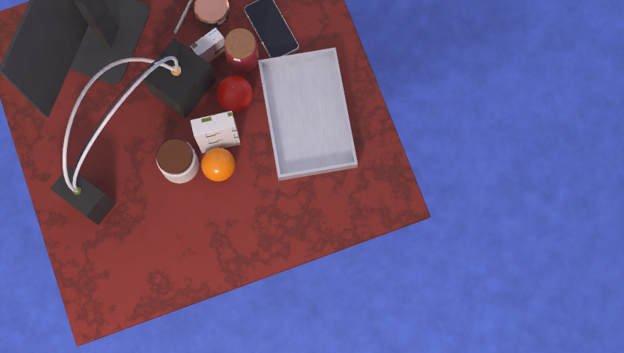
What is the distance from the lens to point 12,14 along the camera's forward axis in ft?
7.382

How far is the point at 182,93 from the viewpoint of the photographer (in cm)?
208.2

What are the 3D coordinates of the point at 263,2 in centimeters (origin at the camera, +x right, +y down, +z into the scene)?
(-12.0, -42.6, 225.0)

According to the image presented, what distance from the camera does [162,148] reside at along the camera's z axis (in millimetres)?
2079

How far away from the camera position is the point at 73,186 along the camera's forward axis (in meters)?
1.971

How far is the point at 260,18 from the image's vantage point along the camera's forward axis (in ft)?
7.353

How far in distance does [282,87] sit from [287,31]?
139 millimetres

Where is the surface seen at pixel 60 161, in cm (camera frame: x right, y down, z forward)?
(-59.4, -3.6, 217.3)

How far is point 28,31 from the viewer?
5.901ft

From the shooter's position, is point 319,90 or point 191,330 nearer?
point 319,90

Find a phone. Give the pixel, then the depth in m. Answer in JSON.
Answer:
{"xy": [271, 28], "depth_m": 2.236}

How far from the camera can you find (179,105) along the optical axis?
2087 mm

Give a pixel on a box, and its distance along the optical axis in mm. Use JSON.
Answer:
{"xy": [209, 45], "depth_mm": 2147}

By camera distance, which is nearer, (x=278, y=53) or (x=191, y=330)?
(x=278, y=53)

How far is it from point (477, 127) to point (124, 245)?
1266mm

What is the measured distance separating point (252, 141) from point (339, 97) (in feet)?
0.767

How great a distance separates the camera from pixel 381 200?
2155 millimetres

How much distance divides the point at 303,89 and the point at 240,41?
0.196m

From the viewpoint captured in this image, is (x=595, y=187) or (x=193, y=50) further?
(x=595, y=187)
